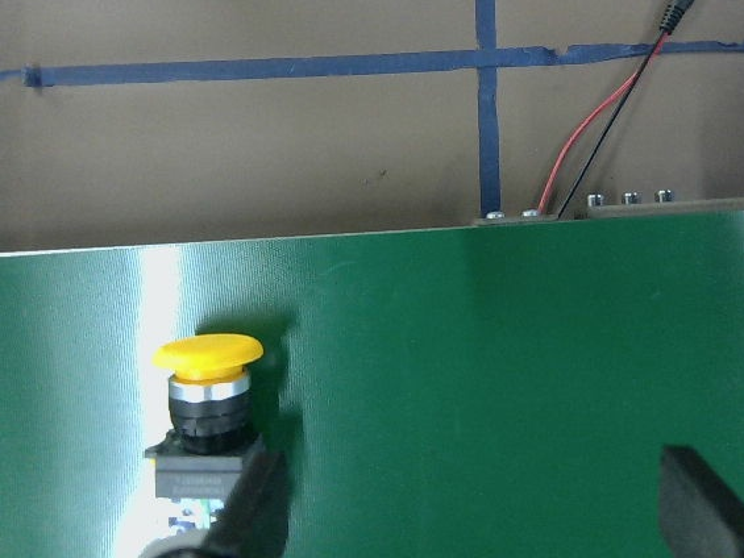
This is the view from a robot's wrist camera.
1. Operator question: is the yellow button at x=204, y=413 on the right of the gripper?
(A) No
(B) Yes
A
2. How far ahead of the fingertips, in the direction they point, is the yellow button at x=204, y=413?
(A) 7.3 cm
(B) 4.5 cm
A
